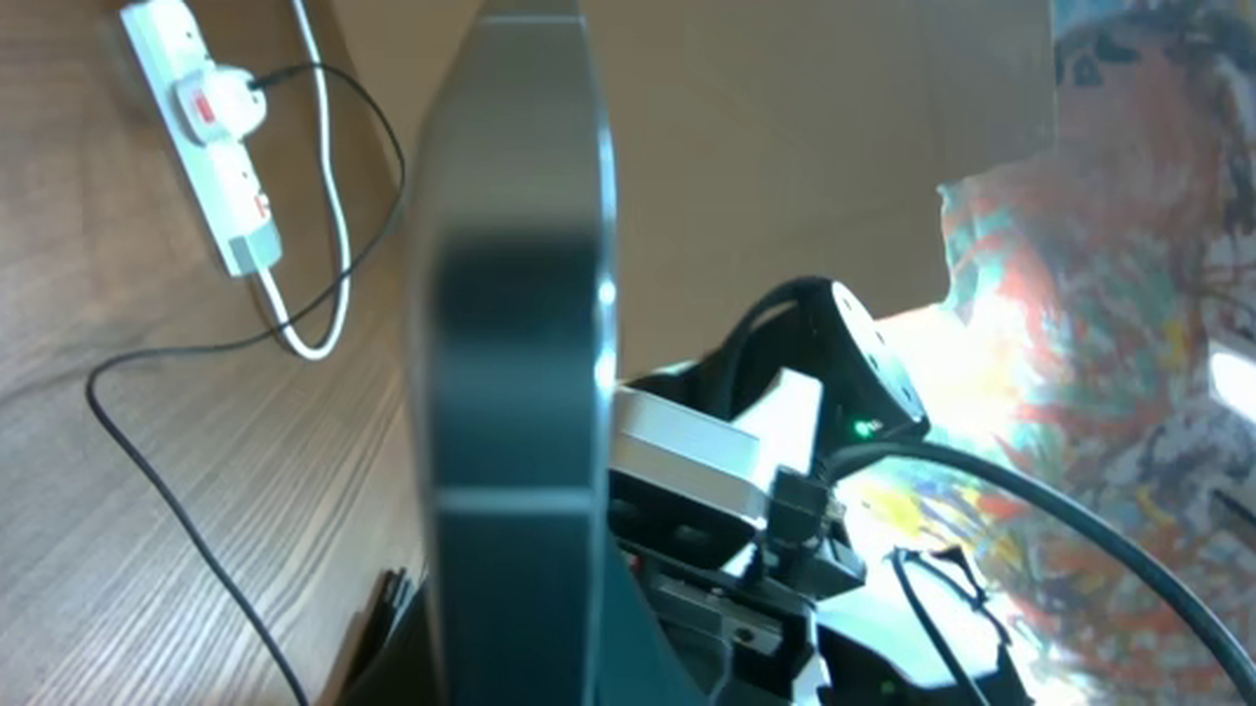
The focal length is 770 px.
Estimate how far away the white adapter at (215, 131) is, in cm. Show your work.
Actual size ~ 6.6 cm
Opposite edges: (177, 147), (264, 111)
Size in the image = sqrt((264 - 177)**2 + (147 - 111)**2) = 94 px
Distance = focal length * actual size / size in the image = 770 * 6.6 / 94 = 54.1 cm
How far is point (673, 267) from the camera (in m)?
0.992
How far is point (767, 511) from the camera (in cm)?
18.5
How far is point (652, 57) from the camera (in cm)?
89.6
